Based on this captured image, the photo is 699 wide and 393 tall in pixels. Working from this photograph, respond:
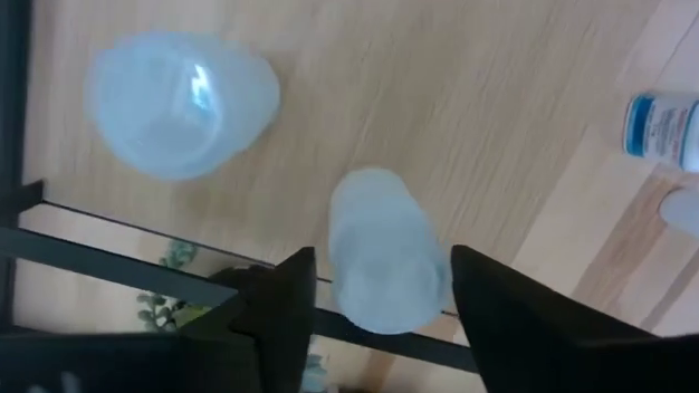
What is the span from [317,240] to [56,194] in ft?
0.35

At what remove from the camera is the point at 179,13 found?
0.13 m

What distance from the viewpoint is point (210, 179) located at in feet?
0.47

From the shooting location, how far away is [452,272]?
102 mm

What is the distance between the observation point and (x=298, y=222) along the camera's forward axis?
5.99 inches

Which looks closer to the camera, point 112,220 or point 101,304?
point 112,220

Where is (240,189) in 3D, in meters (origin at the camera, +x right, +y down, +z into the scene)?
(-0.044, -0.003, 0.146)

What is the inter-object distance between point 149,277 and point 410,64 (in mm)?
117

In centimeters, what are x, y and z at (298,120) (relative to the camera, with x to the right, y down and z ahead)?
(-1.9, -2.9, 13.9)

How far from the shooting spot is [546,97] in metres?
0.14

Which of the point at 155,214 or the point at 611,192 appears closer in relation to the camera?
the point at 155,214

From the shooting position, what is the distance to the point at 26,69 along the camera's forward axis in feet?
0.87

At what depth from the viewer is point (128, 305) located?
332 millimetres

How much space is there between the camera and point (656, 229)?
32.5 centimetres

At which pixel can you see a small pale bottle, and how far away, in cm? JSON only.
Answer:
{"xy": [386, 279], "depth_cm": 9.2}

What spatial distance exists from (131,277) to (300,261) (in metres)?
0.07

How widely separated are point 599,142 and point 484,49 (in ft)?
0.75
